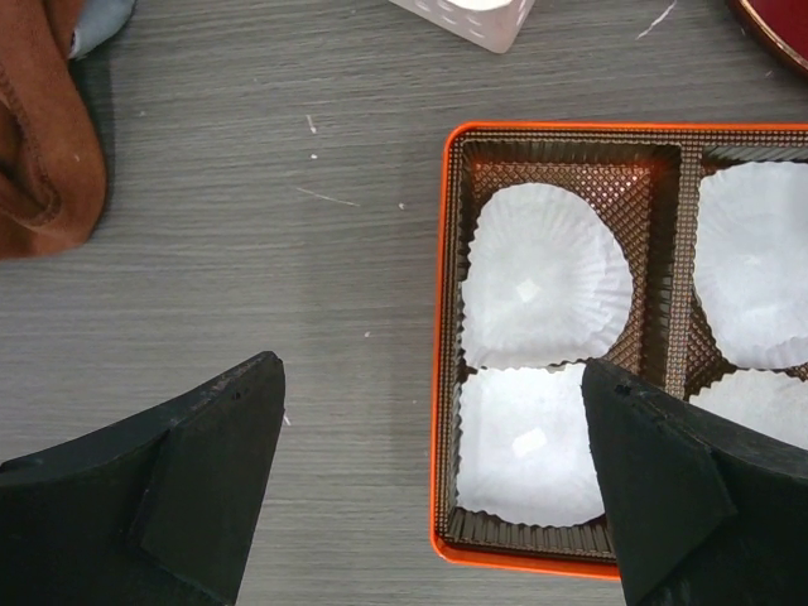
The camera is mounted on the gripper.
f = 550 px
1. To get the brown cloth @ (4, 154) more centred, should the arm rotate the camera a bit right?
no
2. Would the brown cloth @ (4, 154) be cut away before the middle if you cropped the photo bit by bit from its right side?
no
